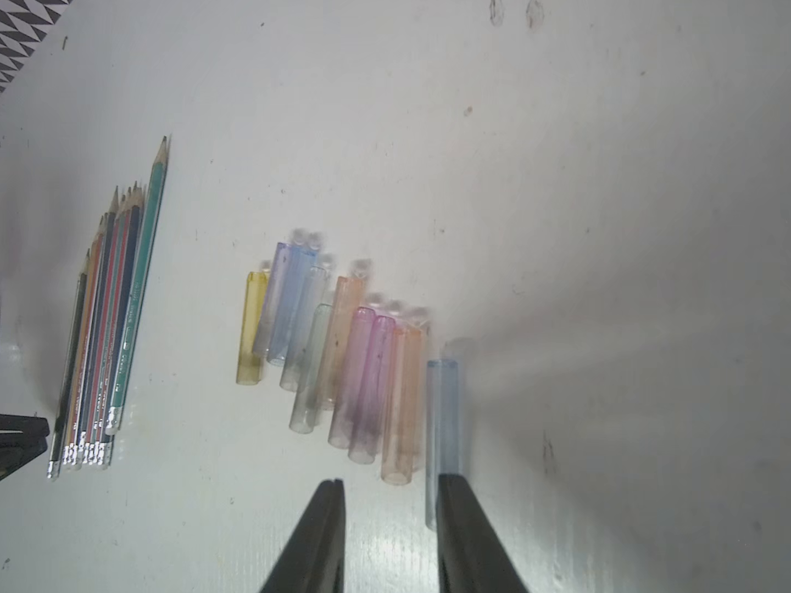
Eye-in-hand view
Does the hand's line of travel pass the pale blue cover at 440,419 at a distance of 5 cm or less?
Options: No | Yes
Yes
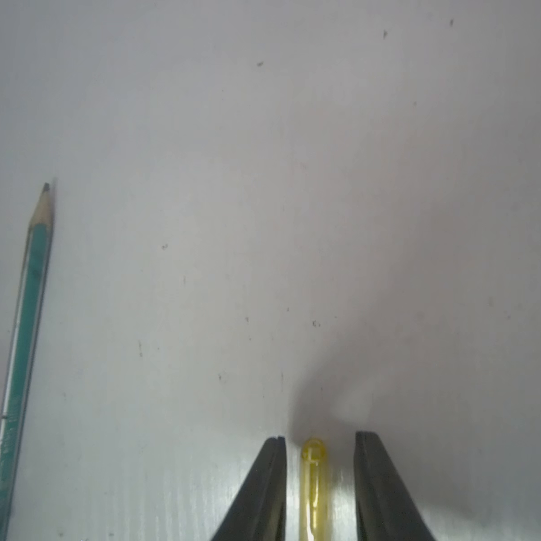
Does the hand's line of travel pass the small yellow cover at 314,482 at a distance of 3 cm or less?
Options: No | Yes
Yes
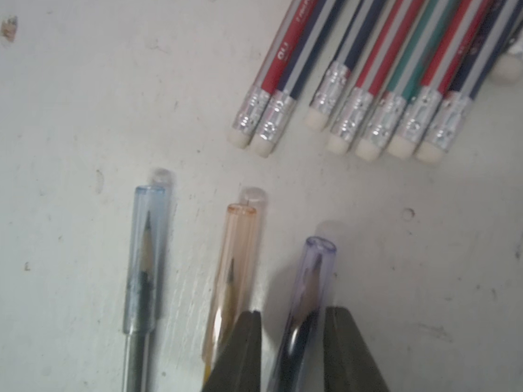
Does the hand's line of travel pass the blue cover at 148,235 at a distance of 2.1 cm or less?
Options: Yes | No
No
